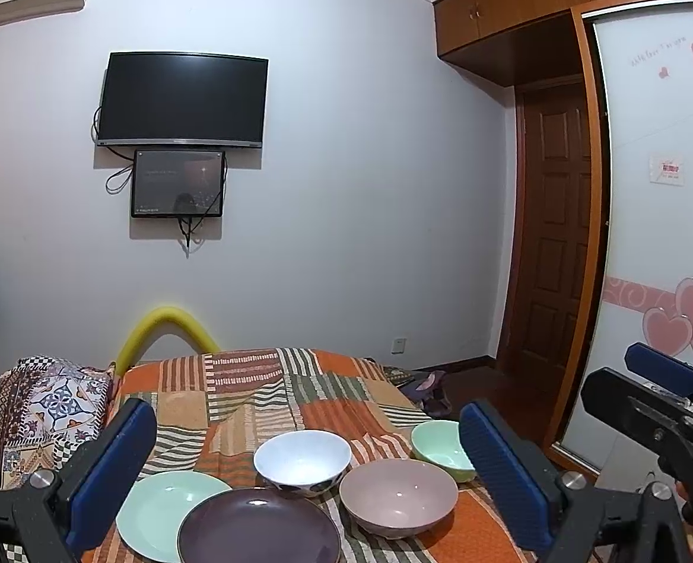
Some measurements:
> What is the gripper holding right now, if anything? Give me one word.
Nothing
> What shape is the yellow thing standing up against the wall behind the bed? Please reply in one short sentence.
It is a curved arch, like an upside-down U.
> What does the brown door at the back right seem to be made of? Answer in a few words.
Dark brown wood
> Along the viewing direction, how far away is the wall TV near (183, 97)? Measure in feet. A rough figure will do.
4 ft
